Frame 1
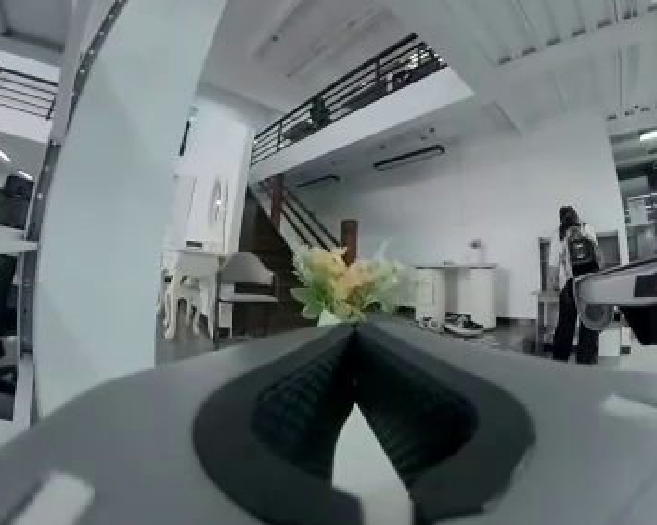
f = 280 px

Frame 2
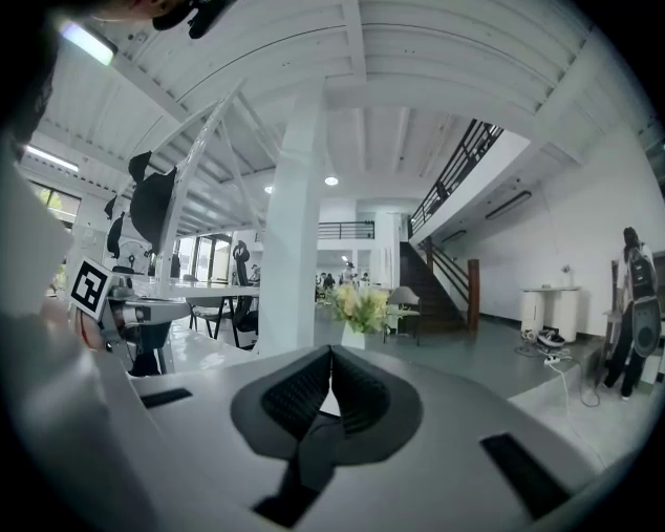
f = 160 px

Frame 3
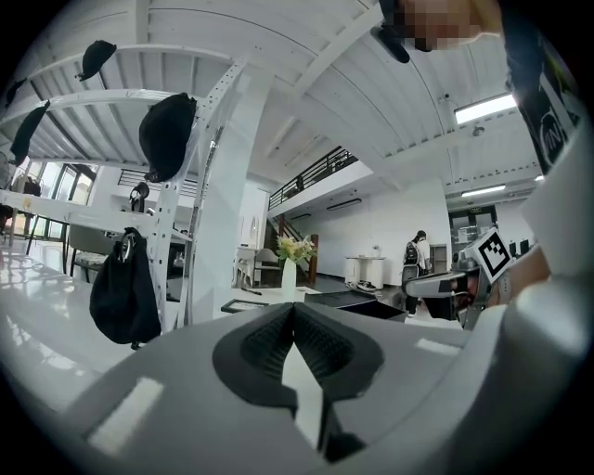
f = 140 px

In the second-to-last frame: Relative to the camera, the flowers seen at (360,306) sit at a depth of 0.40 m.
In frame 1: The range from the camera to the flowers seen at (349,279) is 0.47 m.
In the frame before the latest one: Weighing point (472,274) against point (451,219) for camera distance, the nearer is point (472,274).
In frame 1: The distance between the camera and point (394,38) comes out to 3.70 m.
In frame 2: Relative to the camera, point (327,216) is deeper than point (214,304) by 5.19 m.
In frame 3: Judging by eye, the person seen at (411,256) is 2.05 m from the camera.
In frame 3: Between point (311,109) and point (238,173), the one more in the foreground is point (238,173).
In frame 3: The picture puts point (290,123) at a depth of 4.42 m.
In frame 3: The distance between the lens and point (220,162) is 0.74 m.
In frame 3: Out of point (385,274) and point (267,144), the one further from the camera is point (267,144).
